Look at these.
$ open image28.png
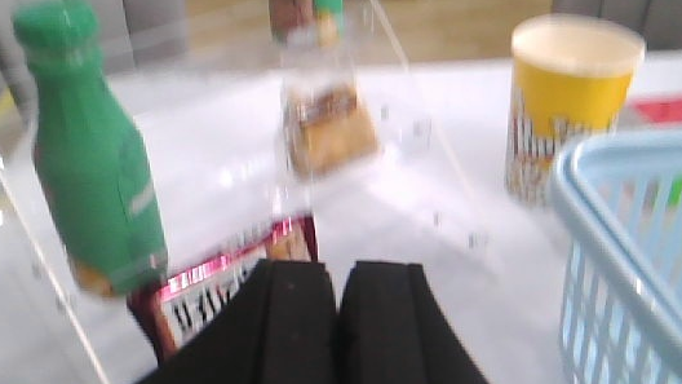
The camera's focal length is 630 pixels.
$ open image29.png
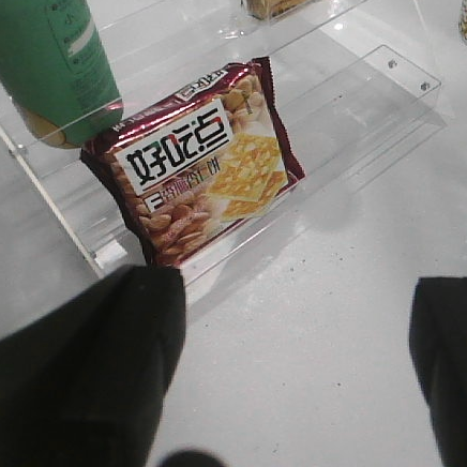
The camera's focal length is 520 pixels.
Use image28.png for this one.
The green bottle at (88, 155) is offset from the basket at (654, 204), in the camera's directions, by 37.8 cm to the left, 3.5 cm up and 9.6 cm back.
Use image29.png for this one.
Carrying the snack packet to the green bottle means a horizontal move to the left in the frame.
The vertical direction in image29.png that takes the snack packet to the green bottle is up.
